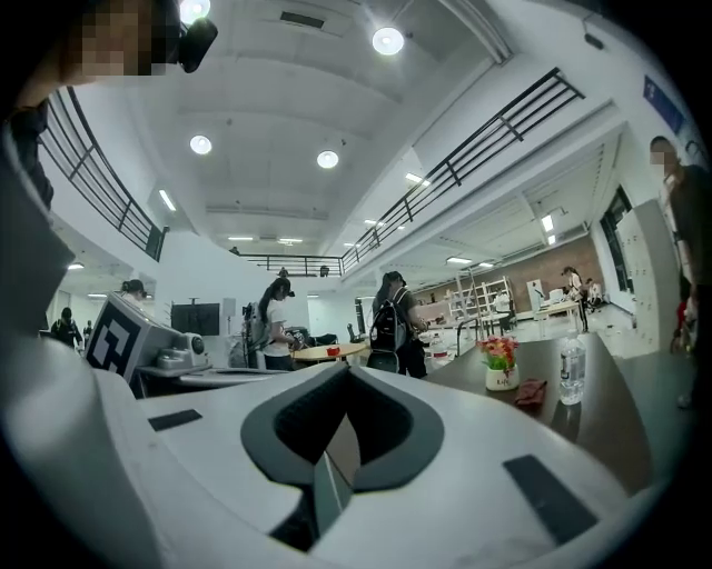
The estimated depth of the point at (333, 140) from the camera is 13.2 ft.
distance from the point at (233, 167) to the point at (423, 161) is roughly 18.5 ft
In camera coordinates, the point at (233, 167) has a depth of 13.4 ft.
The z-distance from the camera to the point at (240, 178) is 15.0 ft.
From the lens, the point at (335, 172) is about 16.8 ft away.
